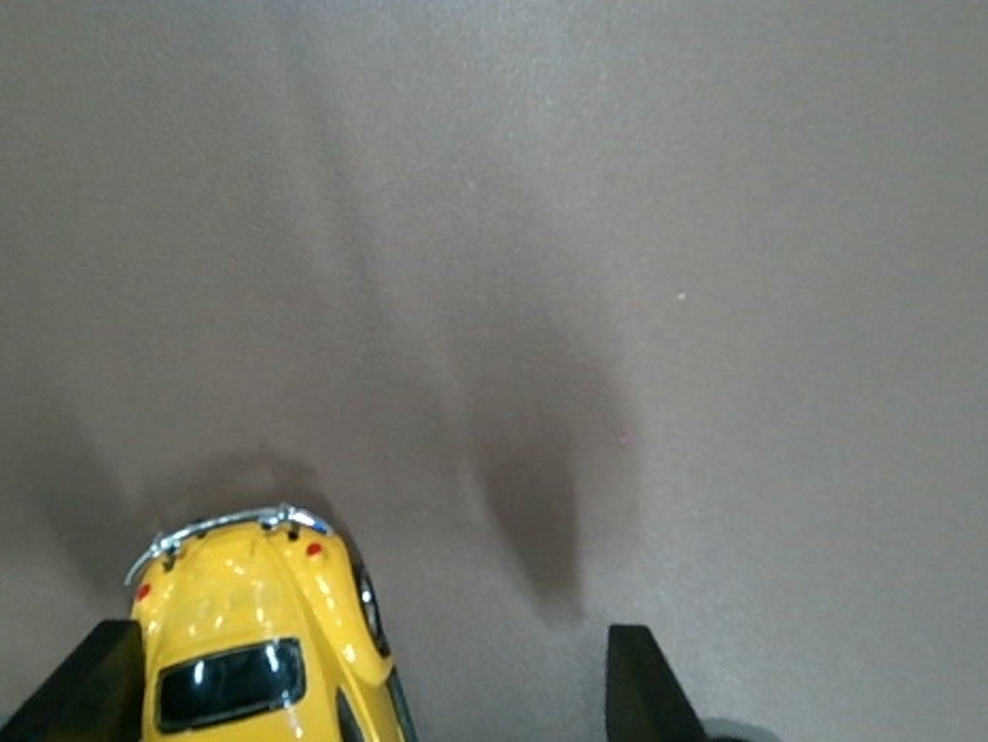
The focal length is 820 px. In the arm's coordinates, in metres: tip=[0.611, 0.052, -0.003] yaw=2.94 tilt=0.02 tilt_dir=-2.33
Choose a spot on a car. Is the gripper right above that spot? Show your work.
Car: pixel (253, 685)
Where the gripper would land: (383, 645)
Error right in the picture ~ -0.020 m
Error up in the picture ~ 0.007 m (as if seen from straight overhead; perspective puts the point's pixel below the landing spot)
Picture right, in the arm's axes = (cos(yaw), sin(yaw)) = (cos(2.94), sin(2.94)) = (-0.980, 0.200)
Picture up, in the arm's axes = (-sin(yaw), cos(yaw)) = (-0.200, -0.980)
Move = error right * picture right + error up * picture up = -0.020 * (-0.980, 0.200) + 0.007 * (-0.200, -0.980) = (0.018, -0.011) m
New position = tip + move = (0.611, 0.052) + (0.018, -0.011) = (0.629, 0.041) m
Distance to move = sqrt(0.018**2 + (-0.011)**2) = 0.021 m
Lined up (within 0.02 m)? 0.021 >= 0.02, so no
